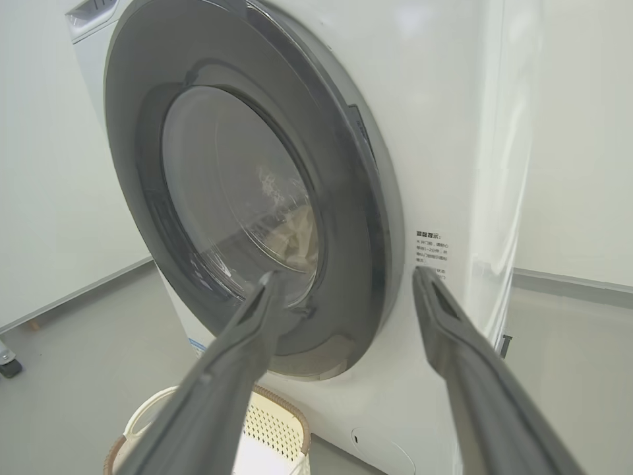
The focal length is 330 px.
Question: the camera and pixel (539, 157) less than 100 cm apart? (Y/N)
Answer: Y

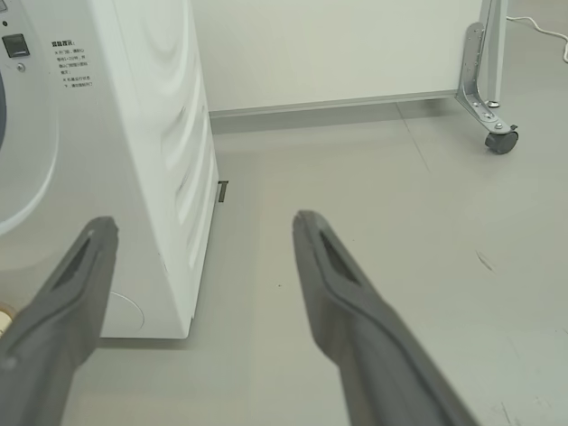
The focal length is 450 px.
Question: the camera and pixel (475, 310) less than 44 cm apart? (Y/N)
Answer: N

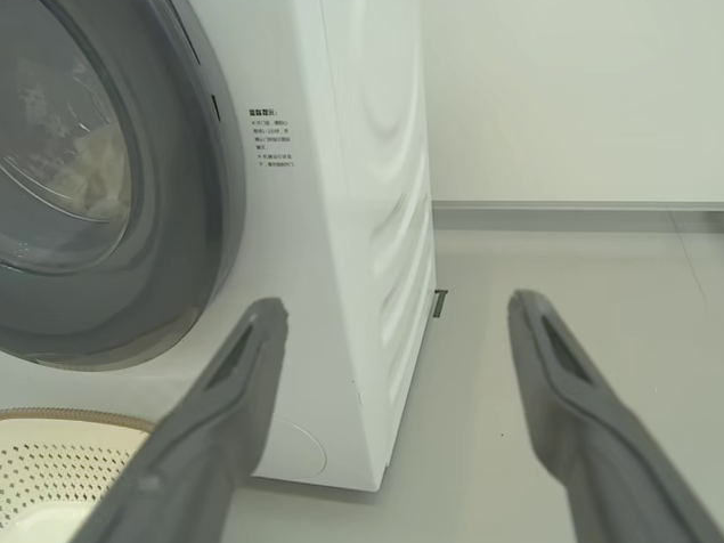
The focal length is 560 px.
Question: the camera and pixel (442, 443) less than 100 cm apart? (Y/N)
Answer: Y

